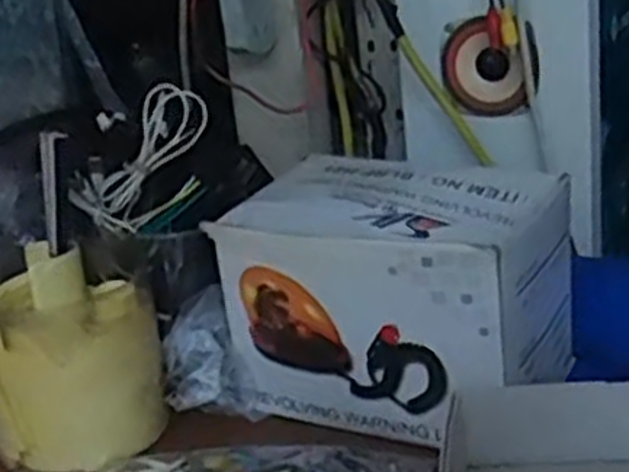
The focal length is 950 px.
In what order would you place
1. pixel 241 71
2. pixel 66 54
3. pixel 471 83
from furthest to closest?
1. pixel 66 54
2. pixel 241 71
3. pixel 471 83

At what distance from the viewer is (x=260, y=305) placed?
636 mm

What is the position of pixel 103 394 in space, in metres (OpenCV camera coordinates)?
(-0.136, 0.102, 0.615)

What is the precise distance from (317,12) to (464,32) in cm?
13.5

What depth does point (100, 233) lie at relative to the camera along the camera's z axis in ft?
2.31

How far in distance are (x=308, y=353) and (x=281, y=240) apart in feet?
0.28

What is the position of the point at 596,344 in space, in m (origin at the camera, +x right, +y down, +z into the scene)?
(0.198, 0.076, 0.672)

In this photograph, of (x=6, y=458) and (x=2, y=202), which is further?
(x=2, y=202)

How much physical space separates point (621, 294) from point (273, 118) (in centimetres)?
32.5

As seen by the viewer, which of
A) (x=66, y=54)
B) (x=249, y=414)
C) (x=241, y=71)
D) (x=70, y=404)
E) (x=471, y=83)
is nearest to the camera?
(x=70, y=404)

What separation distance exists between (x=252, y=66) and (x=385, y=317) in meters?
0.32

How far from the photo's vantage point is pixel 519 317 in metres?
0.57

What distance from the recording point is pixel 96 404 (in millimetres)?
613

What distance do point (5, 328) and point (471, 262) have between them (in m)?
0.29

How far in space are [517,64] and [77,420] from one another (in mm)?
403

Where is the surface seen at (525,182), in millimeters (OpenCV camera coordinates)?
(144, -37, 652)

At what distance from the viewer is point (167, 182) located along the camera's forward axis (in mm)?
700

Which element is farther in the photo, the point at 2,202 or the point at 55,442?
the point at 2,202

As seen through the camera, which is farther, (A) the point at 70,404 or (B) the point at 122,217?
(B) the point at 122,217

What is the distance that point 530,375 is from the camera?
1.962 ft

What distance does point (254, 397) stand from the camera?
2.195 ft

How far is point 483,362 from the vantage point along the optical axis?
0.57 m

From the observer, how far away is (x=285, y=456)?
577 millimetres
